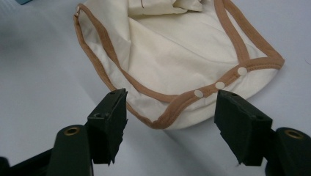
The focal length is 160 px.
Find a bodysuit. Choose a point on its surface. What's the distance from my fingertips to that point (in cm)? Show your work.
Where the fingertips would meet: pixel (167, 97), depth ~ 11.2 cm
Bodysuit: pixel (176, 47), depth ~ 17.9 cm
Ahead = object depth - fingertip depth = 17.9 - 11.2 = 6.7 cm
Right of the fingertips ~ 1.5 cm
Down from the fingertips ~ -5.2 cm
Straight-line distance = sqrt(ahead**2 + right**2 + down**2) = sqrt(6.7**2 + 1.5**2 + (-5.2)**2) = 8.6 cm
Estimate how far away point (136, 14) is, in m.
0.222
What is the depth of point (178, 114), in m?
0.123
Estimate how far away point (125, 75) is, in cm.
17.6
